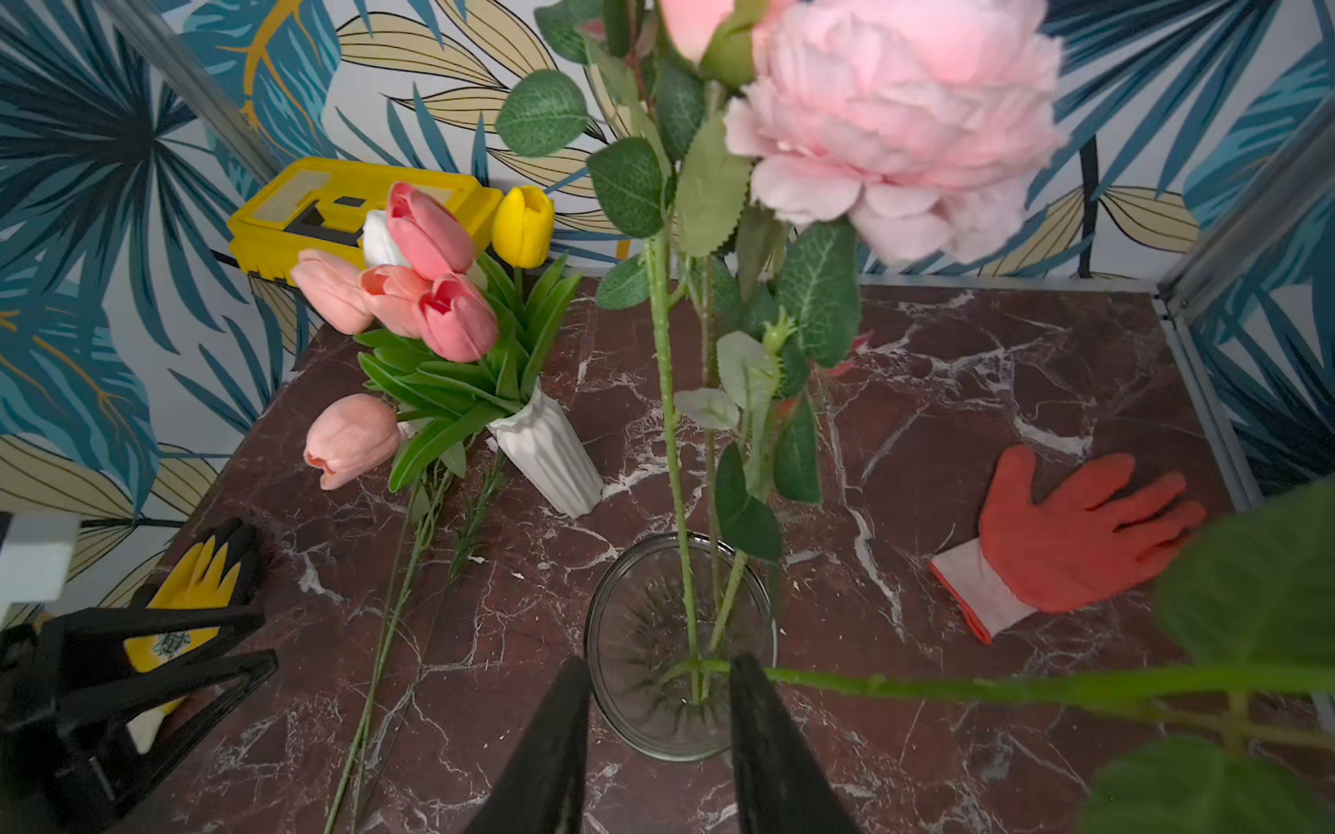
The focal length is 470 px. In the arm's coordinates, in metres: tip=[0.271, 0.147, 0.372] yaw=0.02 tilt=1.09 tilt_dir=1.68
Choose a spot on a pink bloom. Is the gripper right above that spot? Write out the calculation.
Pink bloom: at (892, 114)
Where the gripper would land: (709, 730)
Gap right in the picture ≈ 0.055 m
Gap up in the picture ≈ 0.084 m
Picture right, in the arm's axes = (cos(yaw), sin(yaw)) = (cos(0.02), sin(0.02)) = (1.000, 0.020)
Picture up, in the arm's axes = (-sin(yaw), cos(yaw)) = (-0.020, 1.000)
Move = gap right · picture right + gap up · picture up = 0.055 · (1.000, 0.020) + 0.084 · (-0.020, 1.000) = (0.053, 0.085) m
New position = tip + move = (0.271, 0.147) + (0.053, 0.085) = (0.324, 0.232) m
Distance to move = √(0.053² + 0.085²) = 0.100 m
Lined up (within 0.02 m)? 0.100 ≥ 0.02, so no
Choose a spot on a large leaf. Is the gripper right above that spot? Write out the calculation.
Large leaf: at (1175, 789)
Where the gripper would land: (709, 730)
Gap right in the picture ≈ 0.095 m
Gap up in the picture ≈ -0.016 m
Picture right, in the arm's axes = (cos(yaw), sin(yaw)) = (cos(0.02), sin(0.02)) = (1.000, 0.020)
Picture up, in the arm's axes = (-sin(yaw), cos(yaw)) = (-0.020, 1.000)
Move = gap right · picture right + gap up · picture up = 0.095 · (1.000, 0.020) + (-0.016) · (-0.020, 1.000) = (0.095, -0.014) m
New position = tip + move = (0.271, 0.147) + (0.095, -0.014) = (0.366, 0.133) m
Distance to move = √(0.095² + (-0.014)²) = 0.096 m
Lined up (within 0.02 m)? 0.096 ≥ 0.02, so no
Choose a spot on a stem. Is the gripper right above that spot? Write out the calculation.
Stem: at (656, 247)
Where the gripper would land: (709, 730)
Gap right in the picture ≈ -0.004 m
Gap up in the picture ≈ 0.147 m
Picture right, in the arm's axes = (cos(yaw), sin(yaw)) = (cos(0.02), sin(0.02)) = (1.000, 0.020)
Picture up, in the arm's axes = (-sin(yaw), cos(yaw)) = (-0.020, 1.000)
Move = gap right · picture right + gap up · picture up = -0.004 · (1.000, 0.020) + 0.147 · (-0.020, 1.000) = (-0.007, 0.147) m
New position = tip + move = (0.271, 0.147) + (-0.007, 0.147) = (0.264, 0.294) m
Distance to move = √((-0.007)² + 0.147²) = 0.147 m
Lined up (within 0.02 m)? 0.147 ≥ 0.02, so no
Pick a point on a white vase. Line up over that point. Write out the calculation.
White vase: at (535, 436)
Where the gripper would land: (709, 730)
Gap right in the picture ≈ -0.135 m
Gap up in the picture ≈ 0.192 m
Picture right, in the arm's axes = (cos(yaw), sin(yaw)) = (cos(0.02), sin(0.02)) = (1.000, 0.020)
Picture up, in the arm's axes = (-sin(yaw), cos(yaw)) = (-0.020, 1.000)
Move = gap right · picture right + gap up · picture up = -0.135 · (1.000, 0.020) + 0.192 · (-0.020, 1.000) = (-0.139, 0.189) m
New position = tip + move = (0.271, 0.147) + (-0.139, 0.189) = (0.132, 0.336) m
Distance to move = √((-0.139)² + 0.189²) = 0.235 m
Already lined up (within 0.02 m)? 0.235 ≥ 0.02, so no
